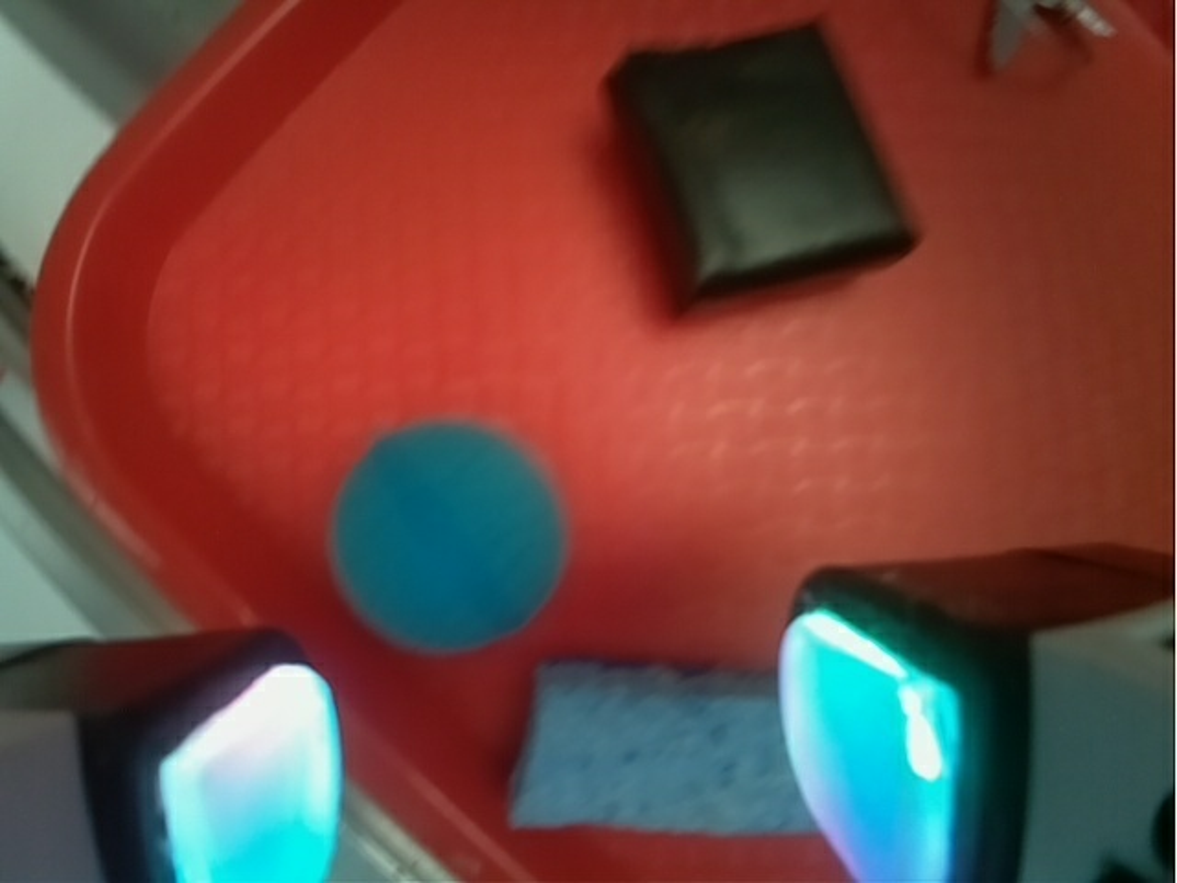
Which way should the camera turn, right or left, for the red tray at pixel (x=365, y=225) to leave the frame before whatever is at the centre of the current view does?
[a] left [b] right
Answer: [b]
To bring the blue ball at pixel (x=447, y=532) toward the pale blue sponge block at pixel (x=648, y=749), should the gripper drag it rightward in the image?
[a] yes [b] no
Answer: [a]
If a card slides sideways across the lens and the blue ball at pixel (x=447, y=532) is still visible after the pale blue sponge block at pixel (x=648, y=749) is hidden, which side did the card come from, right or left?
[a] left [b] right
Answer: [b]
